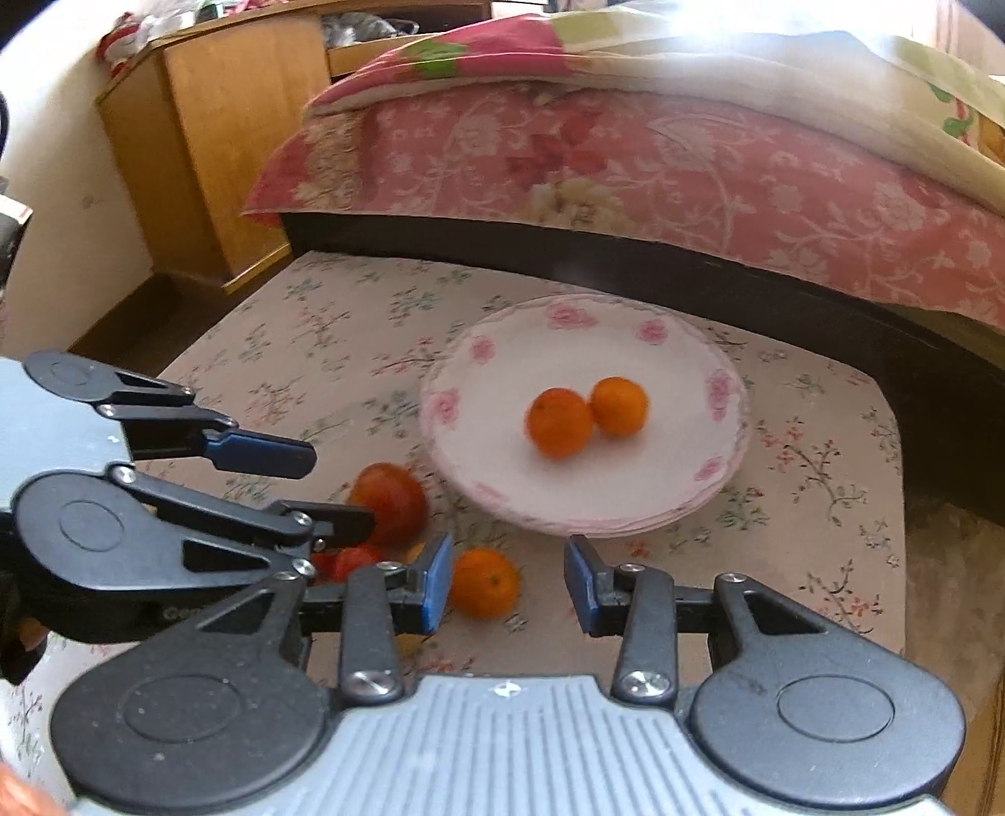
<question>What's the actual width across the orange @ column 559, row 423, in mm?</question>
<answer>34 mm.</answer>
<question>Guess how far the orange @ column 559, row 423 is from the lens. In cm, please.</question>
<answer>24.0 cm.</answer>
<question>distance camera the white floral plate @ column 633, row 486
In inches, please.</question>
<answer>9.4 in.</answer>
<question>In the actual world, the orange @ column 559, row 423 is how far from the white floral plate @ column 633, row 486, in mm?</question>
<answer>51 mm.</answer>
